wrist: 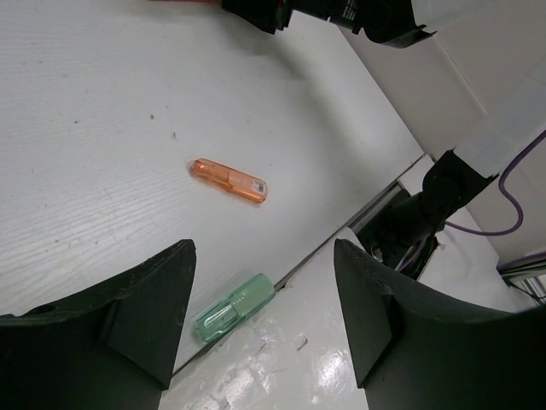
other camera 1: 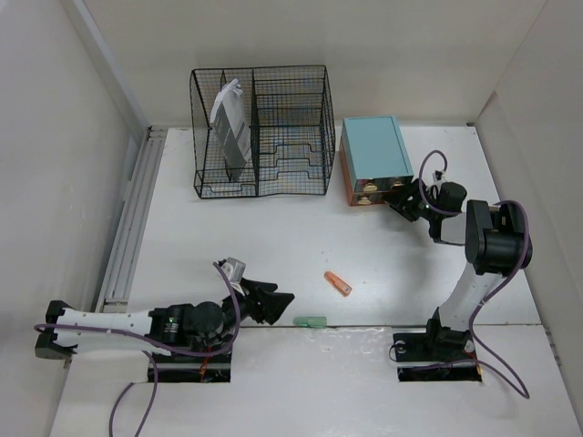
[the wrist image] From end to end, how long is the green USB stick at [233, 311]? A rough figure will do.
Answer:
8 centimetres.
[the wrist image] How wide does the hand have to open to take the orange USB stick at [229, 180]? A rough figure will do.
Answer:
2 centimetres.
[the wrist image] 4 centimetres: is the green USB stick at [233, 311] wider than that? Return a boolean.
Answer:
False
